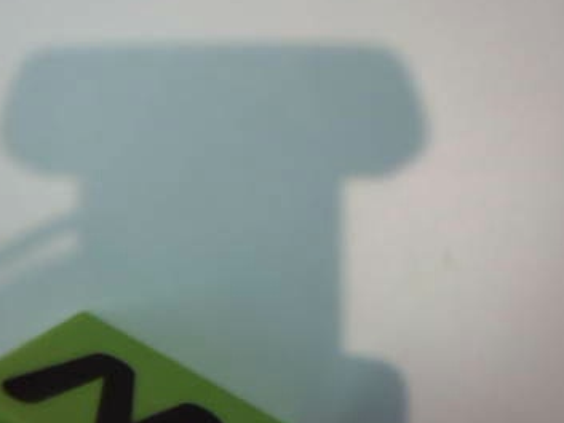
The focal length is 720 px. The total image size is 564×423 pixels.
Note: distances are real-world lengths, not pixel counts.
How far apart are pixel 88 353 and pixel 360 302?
52mm

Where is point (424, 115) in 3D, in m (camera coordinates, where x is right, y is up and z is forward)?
(0.027, 0.018, 0.138)

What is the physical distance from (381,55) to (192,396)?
7.4 centimetres

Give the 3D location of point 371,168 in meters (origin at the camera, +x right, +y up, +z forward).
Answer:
(0.017, 0.008, 0.140)

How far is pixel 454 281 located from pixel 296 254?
0.031 metres

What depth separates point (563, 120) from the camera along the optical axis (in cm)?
13.5

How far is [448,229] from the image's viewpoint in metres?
0.139

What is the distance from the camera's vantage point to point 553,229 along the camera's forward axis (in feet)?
0.451

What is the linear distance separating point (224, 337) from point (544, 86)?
7.8cm

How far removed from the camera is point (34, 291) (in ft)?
0.487

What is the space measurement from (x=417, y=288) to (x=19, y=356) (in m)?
0.073

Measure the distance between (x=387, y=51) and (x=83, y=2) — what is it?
60 millimetres

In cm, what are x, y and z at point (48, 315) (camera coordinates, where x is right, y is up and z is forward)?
(-4.8, -2.1, 14.9)

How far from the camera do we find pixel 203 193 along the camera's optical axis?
14.3 cm

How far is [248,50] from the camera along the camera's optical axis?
0.140 meters

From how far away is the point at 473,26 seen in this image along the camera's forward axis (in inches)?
5.32

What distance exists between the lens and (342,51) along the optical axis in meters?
0.138

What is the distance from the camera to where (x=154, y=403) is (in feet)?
0.426
